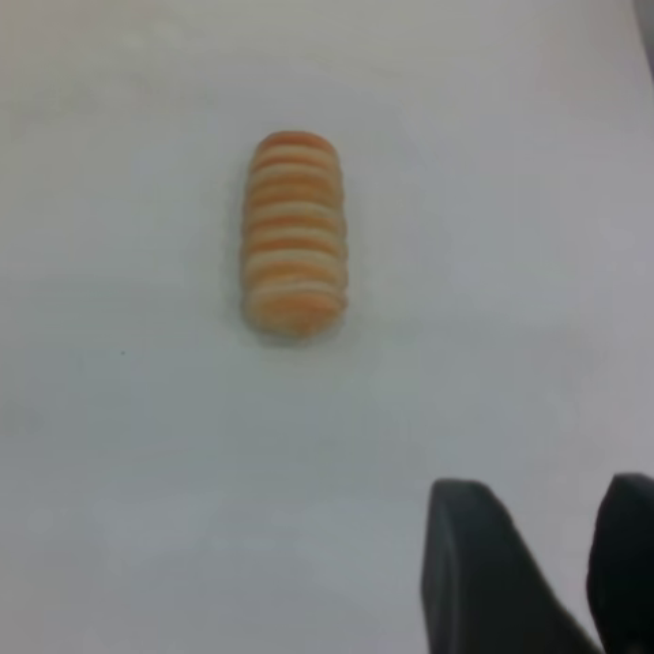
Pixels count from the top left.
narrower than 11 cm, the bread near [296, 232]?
yes

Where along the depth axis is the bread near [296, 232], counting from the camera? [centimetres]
About 47.9 cm from the camera.

